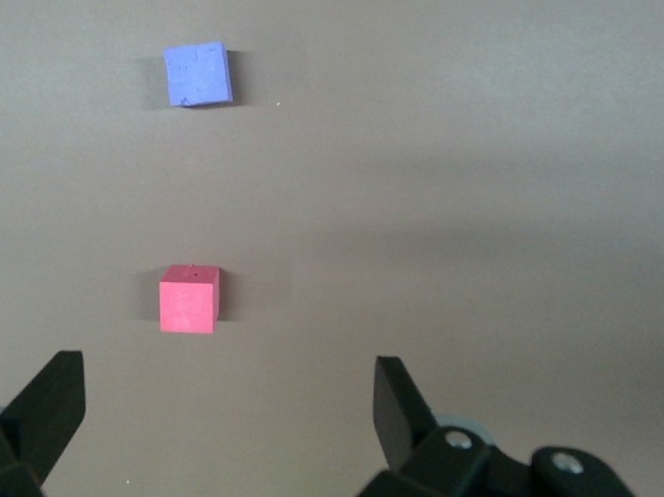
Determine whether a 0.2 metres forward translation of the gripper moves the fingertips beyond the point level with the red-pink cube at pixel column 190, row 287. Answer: No
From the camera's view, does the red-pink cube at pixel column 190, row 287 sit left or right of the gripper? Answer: Left
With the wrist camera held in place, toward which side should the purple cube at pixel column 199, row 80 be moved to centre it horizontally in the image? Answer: Right
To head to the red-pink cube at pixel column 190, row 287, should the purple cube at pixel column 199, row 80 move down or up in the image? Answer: Down
